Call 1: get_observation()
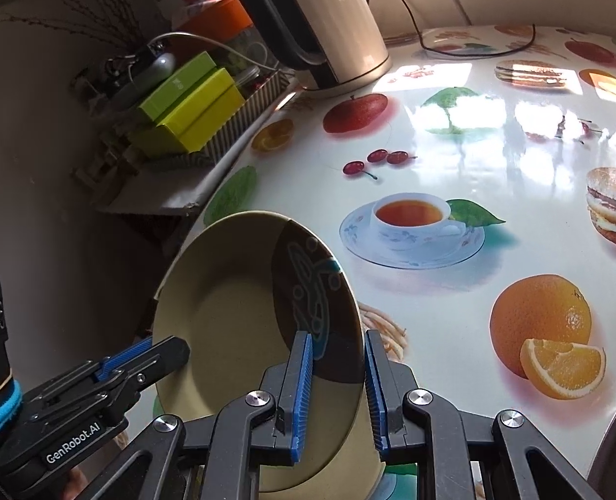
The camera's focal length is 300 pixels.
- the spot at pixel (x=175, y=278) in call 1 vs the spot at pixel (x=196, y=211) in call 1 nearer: spot at pixel (x=175, y=278) in call 1
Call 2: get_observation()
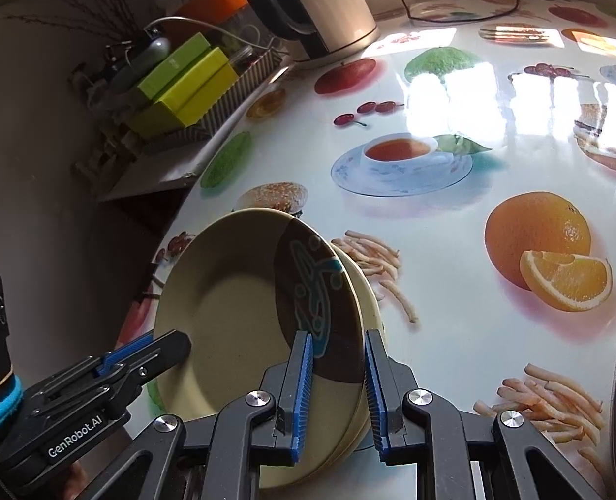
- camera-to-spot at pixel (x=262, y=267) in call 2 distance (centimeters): 16
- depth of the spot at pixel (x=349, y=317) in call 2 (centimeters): 11
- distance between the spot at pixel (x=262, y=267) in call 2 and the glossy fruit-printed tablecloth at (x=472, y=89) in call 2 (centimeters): 23
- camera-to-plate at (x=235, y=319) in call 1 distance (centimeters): 16
